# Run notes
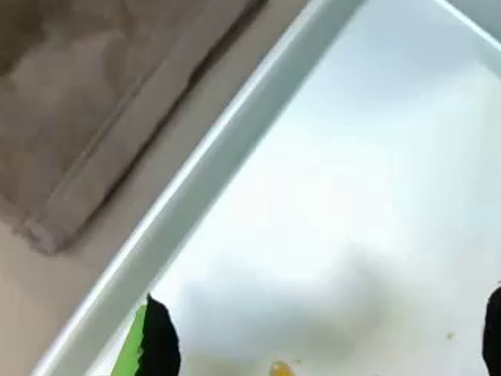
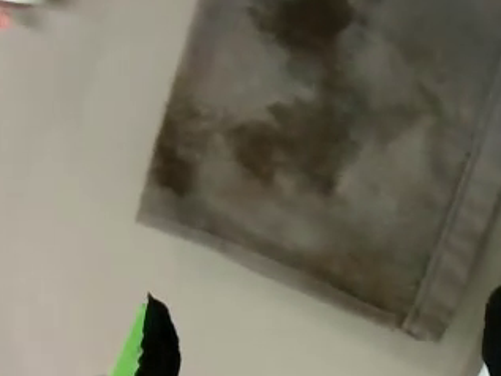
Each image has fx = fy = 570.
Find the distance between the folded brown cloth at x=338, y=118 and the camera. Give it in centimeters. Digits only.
25.2
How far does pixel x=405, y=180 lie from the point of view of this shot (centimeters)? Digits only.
24.4
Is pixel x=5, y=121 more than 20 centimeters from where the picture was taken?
Yes.
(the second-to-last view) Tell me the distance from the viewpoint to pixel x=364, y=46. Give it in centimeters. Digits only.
25.7
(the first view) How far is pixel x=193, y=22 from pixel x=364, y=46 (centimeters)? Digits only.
7.9
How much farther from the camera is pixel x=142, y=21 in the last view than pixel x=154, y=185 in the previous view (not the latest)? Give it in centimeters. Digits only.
4.5
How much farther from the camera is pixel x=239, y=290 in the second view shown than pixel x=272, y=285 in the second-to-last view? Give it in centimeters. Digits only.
5.1
